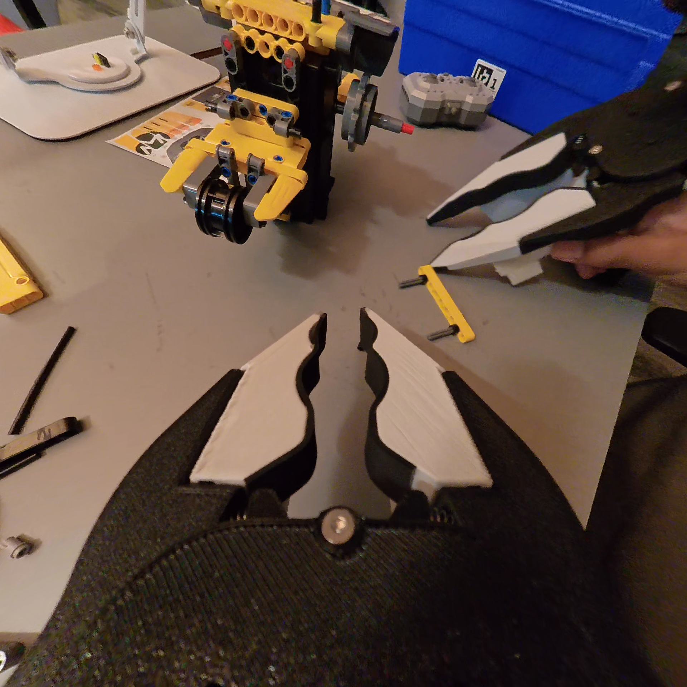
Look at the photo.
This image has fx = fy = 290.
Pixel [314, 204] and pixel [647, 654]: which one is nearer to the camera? Pixel [647, 654].
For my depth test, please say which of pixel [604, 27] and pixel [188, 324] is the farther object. Pixel [604, 27].
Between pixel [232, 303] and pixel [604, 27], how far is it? 436 mm.
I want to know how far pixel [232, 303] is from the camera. 203 mm.
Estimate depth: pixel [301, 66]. 159 mm.
